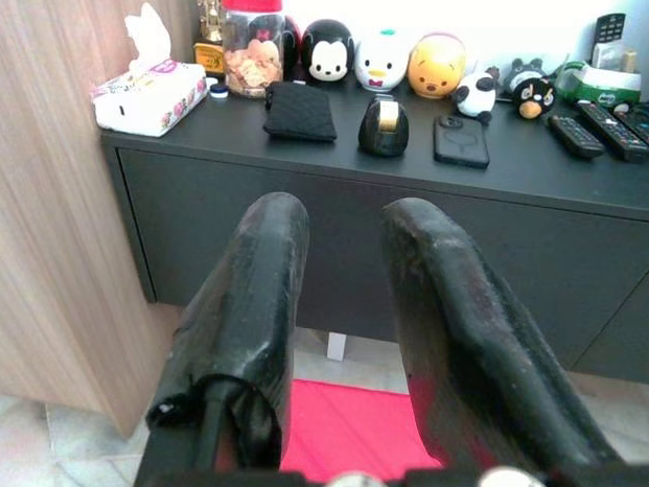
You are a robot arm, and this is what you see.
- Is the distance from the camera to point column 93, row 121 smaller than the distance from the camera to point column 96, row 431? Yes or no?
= Yes.
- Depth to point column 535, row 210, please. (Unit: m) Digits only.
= 0.57
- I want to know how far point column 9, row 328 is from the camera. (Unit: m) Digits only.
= 0.62
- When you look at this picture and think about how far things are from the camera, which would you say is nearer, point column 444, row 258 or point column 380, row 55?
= point column 444, row 258
